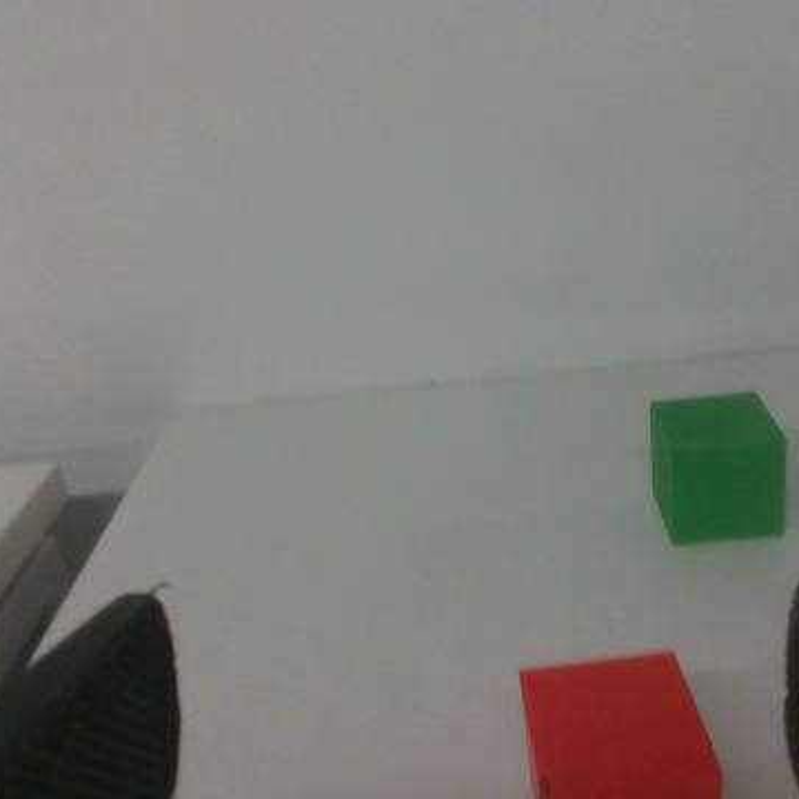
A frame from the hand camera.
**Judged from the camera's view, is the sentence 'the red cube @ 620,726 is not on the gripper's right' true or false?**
false

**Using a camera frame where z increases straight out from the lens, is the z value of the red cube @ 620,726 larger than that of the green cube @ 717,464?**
no

